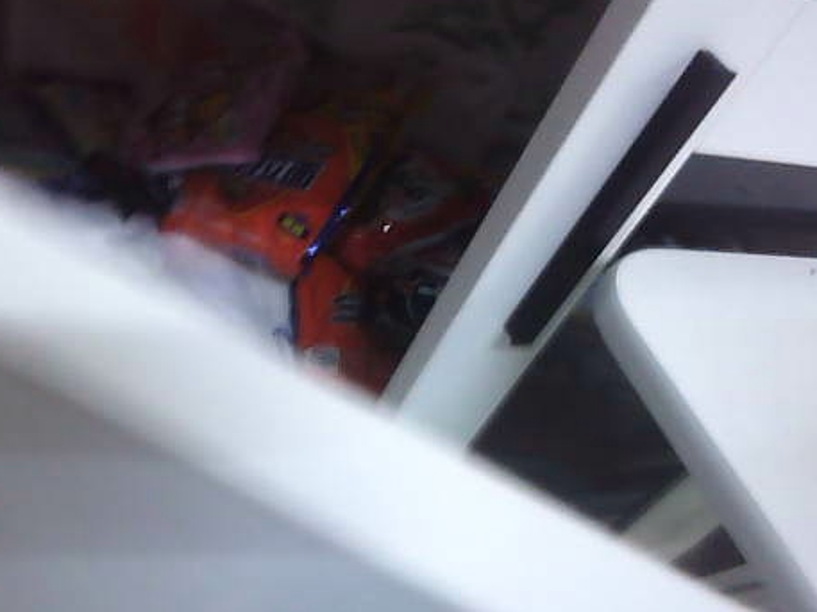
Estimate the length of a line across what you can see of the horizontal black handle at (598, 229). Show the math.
True size ≈ 14.9 cm
Edges: (518, 343), (717, 61)
Size in pixels = sqrt((717 - 518)^2 + (343 - 61)^2) = 345 px
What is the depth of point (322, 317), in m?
0.62
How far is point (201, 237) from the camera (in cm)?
65.4
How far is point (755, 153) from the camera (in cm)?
35.9
